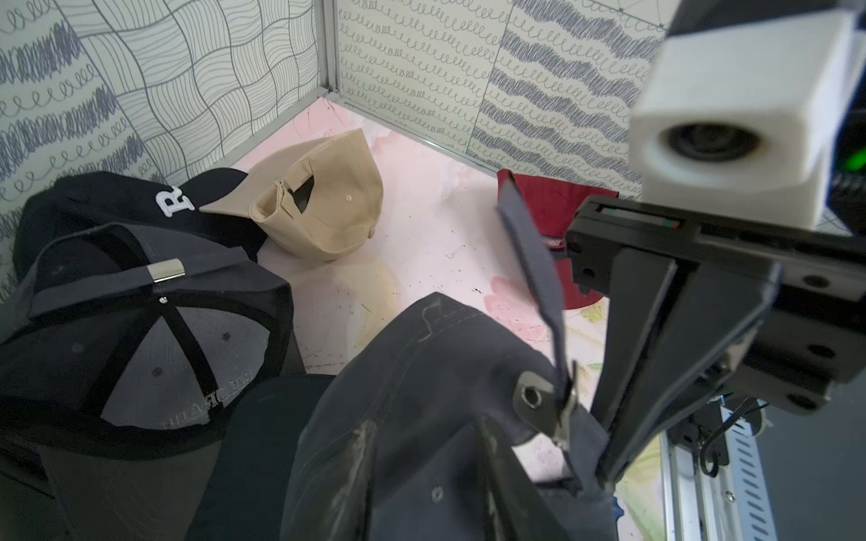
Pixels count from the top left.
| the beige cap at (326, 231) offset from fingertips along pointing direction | 343 mm |
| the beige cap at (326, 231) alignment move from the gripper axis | Left 143 mm, then down 70 mm |
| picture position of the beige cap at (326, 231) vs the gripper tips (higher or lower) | Higher |
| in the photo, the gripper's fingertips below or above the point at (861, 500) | Above |
